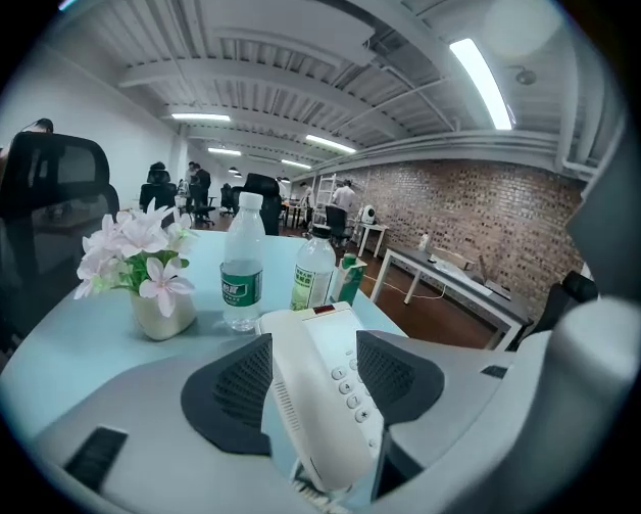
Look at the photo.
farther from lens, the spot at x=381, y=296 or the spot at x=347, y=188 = spot at x=347, y=188
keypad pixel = x=348, y=387
